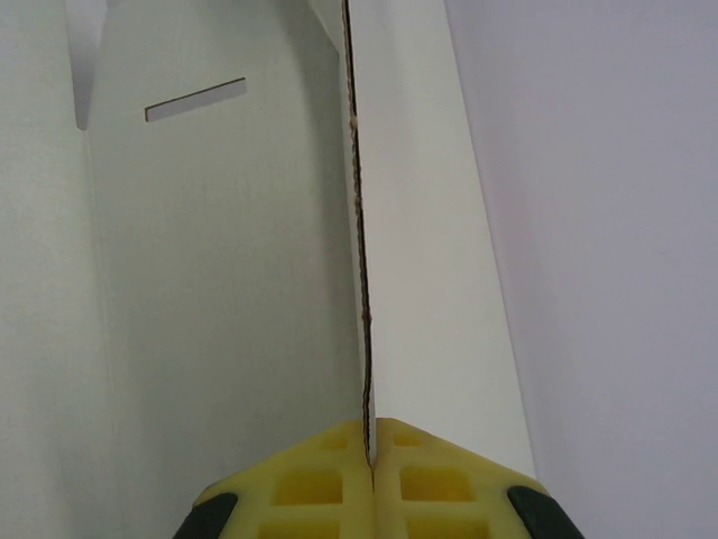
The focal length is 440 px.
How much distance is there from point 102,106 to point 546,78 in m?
0.434

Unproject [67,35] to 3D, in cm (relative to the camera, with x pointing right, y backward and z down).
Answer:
(-12.0, -17.7, -9.6)

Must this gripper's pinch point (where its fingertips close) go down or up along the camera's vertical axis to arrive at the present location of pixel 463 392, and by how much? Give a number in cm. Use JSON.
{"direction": "down", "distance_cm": 7.7}

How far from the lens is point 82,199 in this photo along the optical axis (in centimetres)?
16.3

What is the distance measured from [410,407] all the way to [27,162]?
0.907 feet

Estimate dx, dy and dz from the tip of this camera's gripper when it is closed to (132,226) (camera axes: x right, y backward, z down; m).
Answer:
(-0.085, -0.067, -0.052)

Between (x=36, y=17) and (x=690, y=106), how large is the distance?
18.98 inches

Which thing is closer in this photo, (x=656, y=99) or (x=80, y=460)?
(x=80, y=460)

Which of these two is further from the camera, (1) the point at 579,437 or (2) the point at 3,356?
(1) the point at 579,437

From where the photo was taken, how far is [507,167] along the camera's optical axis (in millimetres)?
495

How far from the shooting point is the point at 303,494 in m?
0.073

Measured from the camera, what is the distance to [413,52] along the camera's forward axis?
40.0 centimetres

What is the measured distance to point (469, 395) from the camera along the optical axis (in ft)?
1.341

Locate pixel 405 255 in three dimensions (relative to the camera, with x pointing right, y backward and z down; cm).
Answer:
(3.5, -35.1, -1.1)

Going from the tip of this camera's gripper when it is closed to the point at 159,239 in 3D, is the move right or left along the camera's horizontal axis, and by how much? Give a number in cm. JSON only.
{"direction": "left", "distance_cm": 7.5}

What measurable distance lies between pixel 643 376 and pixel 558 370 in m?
0.083

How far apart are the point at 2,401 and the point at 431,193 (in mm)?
329

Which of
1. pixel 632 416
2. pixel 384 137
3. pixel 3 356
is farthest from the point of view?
pixel 632 416

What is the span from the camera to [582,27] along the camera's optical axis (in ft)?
1.407

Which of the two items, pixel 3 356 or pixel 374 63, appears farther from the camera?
pixel 374 63

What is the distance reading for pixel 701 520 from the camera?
0.436 meters

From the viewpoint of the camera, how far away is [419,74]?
403 mm

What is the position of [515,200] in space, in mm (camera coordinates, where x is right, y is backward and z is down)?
(175, -496, -78)

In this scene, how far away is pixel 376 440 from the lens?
0.079m

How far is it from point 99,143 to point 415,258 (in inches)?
9.74

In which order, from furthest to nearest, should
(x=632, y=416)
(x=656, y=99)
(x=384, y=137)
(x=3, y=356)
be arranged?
(x=632, y=416) > (x=656, y=99) > (x=384, y=137) > (x=3, y=356)

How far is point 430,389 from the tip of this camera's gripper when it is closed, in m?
0.276
